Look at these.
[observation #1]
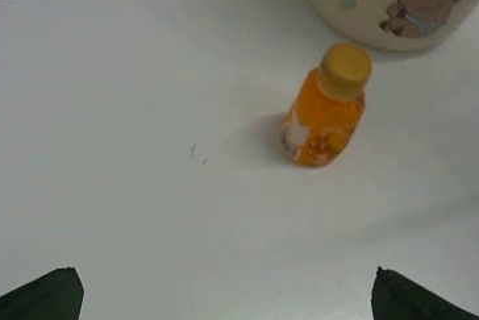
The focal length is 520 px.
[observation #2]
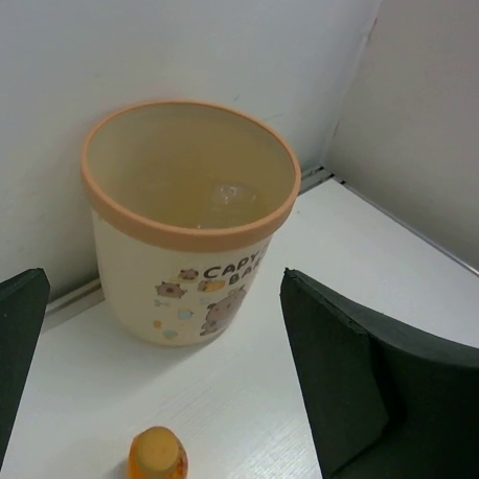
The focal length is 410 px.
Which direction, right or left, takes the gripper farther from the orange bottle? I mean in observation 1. left
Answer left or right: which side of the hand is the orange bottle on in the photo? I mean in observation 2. left
